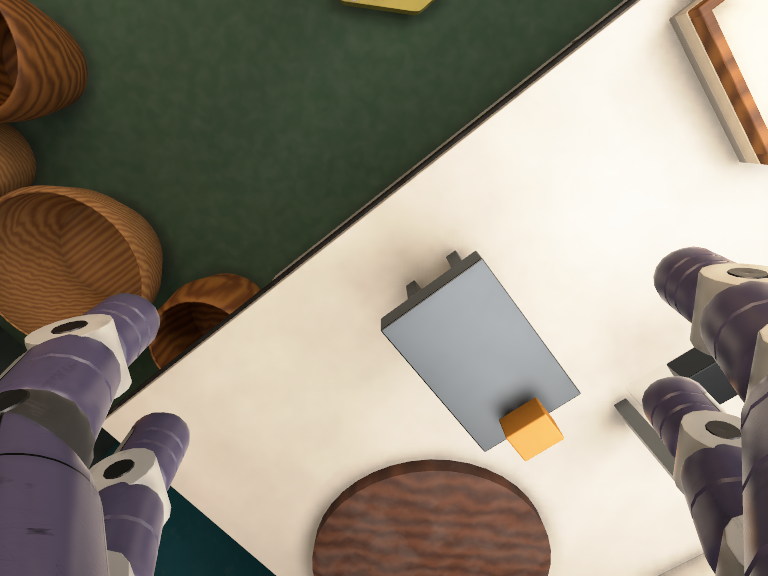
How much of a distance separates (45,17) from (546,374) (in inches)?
61.65

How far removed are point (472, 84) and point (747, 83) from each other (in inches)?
38.73

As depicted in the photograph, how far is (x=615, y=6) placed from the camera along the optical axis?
1370 mm

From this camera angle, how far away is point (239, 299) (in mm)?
1444

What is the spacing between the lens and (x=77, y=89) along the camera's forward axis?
1384 mm

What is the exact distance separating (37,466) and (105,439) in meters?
2.075

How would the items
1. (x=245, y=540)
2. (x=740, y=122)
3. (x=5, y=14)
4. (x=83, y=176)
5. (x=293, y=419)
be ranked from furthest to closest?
(x=83, y=176), (x=5, y=14), (x=245, y=540), (x=293, y=419), (x=740, y=122)

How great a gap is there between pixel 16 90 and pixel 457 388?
4.364ft

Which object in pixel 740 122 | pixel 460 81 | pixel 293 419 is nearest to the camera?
pixel 740 122

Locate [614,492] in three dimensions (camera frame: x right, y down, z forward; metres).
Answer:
(0.415, 0.368, 0.812)

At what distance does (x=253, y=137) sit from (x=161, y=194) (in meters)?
0.382

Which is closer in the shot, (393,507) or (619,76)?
(619,76)

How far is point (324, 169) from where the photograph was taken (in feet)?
5.007

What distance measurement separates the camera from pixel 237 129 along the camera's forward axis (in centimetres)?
148.3

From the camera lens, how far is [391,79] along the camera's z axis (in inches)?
56.49

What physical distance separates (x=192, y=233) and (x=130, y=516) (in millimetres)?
1586

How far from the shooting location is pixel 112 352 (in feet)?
0.492

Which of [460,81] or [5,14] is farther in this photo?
[460,81]

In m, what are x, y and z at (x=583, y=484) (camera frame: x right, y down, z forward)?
(0.357, 0.351, 0.806)

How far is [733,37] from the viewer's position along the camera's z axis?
0.539 m

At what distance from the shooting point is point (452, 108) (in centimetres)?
146.4

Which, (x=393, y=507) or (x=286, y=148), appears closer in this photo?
(x=393, y=507)

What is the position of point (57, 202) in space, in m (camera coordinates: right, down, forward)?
(-1.067, -0.280, 1.474)
